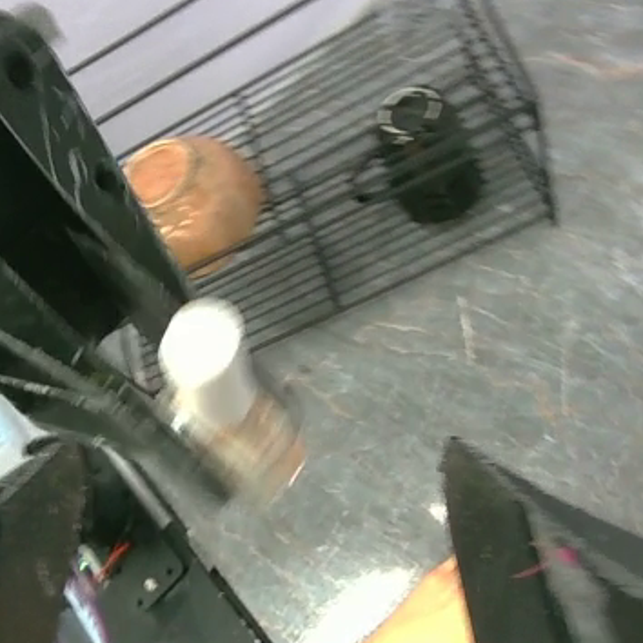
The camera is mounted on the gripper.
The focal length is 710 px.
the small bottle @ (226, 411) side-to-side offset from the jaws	Left 8 mm
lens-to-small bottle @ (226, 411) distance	159 mm
